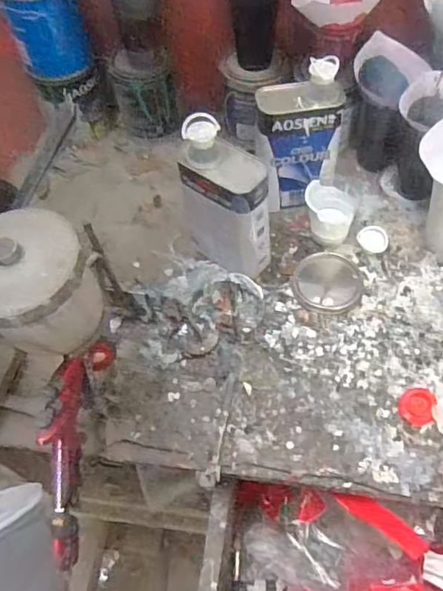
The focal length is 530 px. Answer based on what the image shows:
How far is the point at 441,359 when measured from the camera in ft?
2.15

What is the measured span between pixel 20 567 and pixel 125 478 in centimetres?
83.6

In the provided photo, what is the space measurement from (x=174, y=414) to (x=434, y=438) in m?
0.30

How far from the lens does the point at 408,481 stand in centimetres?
59.6

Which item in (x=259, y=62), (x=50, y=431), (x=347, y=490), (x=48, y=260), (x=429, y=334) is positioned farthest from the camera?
(x=259, y=62)

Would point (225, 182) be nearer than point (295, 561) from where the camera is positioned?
Yes

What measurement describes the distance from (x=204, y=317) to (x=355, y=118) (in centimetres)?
40.4

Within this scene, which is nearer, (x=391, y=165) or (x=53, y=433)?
(x=53, y=433)

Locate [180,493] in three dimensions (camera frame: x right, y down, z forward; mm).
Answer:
(-88, 430, 1200)

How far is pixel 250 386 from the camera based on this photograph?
66.0 cm

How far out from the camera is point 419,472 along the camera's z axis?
1.956ft

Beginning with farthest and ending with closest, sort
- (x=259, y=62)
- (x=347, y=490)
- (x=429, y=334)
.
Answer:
(x=259, y=62)
(x=429, y=334)
(x=347, y=490)

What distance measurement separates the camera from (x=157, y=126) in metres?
0.88

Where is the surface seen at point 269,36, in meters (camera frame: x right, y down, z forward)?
(0.071, -0.380, 0.755)

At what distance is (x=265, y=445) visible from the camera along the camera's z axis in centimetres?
63.2

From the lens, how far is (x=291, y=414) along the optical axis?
0.64 meters

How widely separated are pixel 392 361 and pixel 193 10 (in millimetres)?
579

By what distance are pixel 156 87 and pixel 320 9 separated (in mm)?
288

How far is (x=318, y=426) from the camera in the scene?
2.075 feet

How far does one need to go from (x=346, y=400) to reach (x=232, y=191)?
28.3cm

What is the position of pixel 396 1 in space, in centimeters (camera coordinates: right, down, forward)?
(25.4, -42.6, 73.5)

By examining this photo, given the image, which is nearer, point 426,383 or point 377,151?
point 426,383

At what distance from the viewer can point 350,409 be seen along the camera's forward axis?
2.087ft
